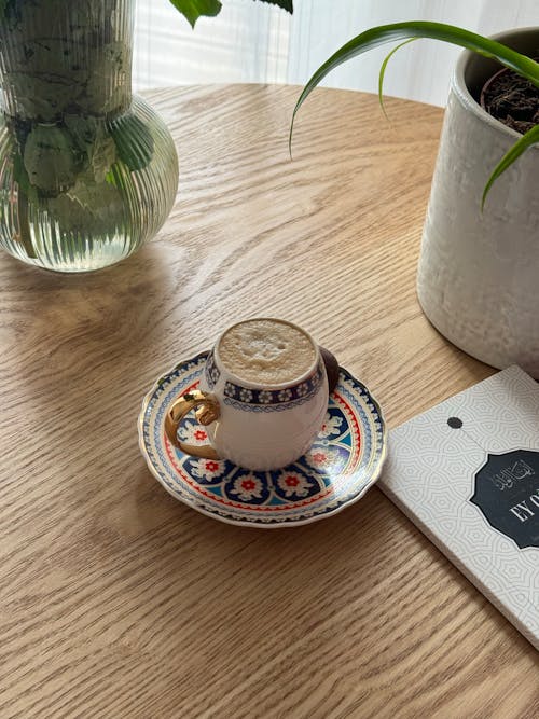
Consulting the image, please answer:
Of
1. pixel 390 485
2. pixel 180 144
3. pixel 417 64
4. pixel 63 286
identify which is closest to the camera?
pixel 390 485

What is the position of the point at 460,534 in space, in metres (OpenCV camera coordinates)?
(0.13, 0.12, 0.59)

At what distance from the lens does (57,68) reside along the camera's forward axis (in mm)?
646

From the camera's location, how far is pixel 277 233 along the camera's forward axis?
852 mm

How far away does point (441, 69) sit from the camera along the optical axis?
1.71 m

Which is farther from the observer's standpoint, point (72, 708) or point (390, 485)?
point (390, 485)

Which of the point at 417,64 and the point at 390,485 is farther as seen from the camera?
the point at 417,64

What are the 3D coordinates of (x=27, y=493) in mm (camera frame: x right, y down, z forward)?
(-166, 92, 617)

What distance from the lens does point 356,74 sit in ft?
5.83

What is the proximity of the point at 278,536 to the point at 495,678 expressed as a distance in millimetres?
161

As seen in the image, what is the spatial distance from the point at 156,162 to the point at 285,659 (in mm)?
424

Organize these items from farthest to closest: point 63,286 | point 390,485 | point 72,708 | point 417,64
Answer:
point 417,64 > point 63,286 > point 390,485 > point 72,708

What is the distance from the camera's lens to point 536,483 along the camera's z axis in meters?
0.63

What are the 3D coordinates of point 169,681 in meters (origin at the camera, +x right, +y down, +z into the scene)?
(-0.06, 0.18, 0.52)

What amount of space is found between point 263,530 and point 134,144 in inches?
13.3

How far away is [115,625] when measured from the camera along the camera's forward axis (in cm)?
54

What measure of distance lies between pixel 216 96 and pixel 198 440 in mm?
517

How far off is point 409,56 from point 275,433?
4.40 feet

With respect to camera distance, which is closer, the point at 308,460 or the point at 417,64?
the point at 308,460

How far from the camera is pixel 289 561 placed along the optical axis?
1.92 ft

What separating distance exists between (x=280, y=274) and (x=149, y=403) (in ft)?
0.68

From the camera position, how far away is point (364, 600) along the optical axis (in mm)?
563

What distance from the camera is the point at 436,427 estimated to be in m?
0.67
